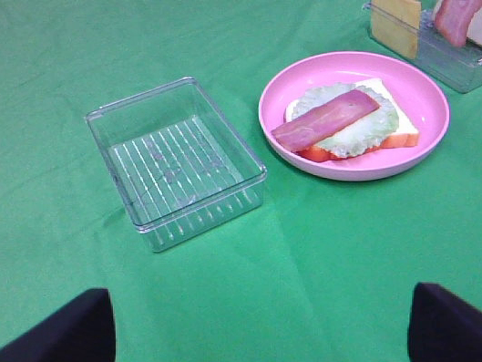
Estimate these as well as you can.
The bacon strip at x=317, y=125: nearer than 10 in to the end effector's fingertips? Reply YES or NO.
NO.
